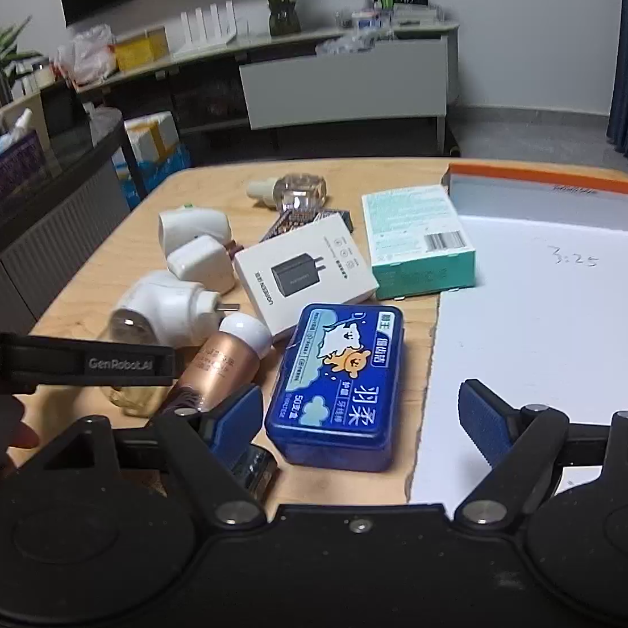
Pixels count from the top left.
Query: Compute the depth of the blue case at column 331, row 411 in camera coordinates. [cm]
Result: 17.6 cm
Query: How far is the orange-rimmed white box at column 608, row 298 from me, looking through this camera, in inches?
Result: 10.4 in
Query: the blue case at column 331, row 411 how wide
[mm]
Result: 54 mm
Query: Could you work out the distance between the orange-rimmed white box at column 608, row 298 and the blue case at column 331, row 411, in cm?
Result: 21.3 cm
